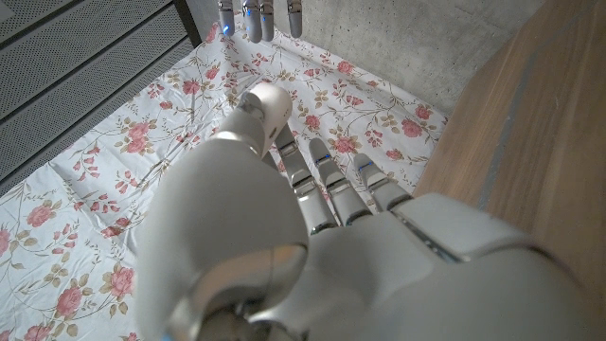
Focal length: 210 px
Comparing how far the surface at (530, 228) and the surface at (122, 272) are from the camera, the farther is the surface at (122, 272).
The distance between the lens and the surface at (96, 185) is 0.560 m.
The depth at the surface at (183, 26) is 1.390 m.
The surface at (219, 115) sits 0.658 m from the camera.
The depth of the surface at (311, 125) is 0.678 m.
The distance from the camera to the surface at (357, 92) comes out to 0.705 m.
